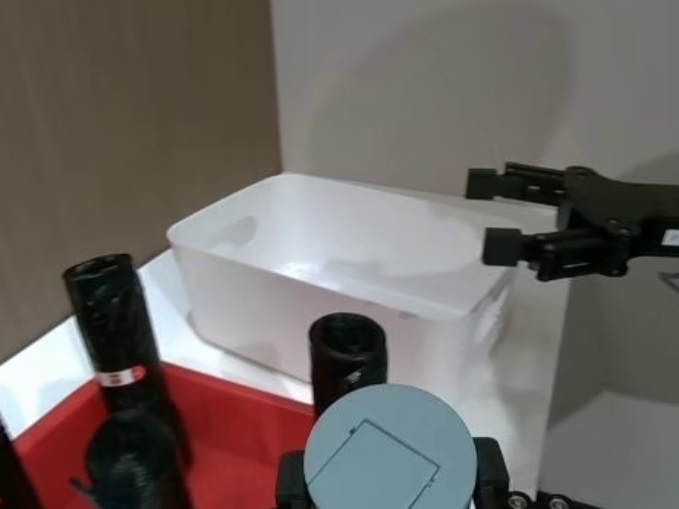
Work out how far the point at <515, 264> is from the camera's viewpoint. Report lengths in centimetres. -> 28.1 cm
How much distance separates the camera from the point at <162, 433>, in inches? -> 9.9 in
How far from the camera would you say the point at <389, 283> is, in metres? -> 0.659 m
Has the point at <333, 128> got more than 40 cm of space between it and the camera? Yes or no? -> Yes
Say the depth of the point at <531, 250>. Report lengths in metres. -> 0.275 m
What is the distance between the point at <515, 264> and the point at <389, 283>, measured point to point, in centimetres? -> 38.0 cm
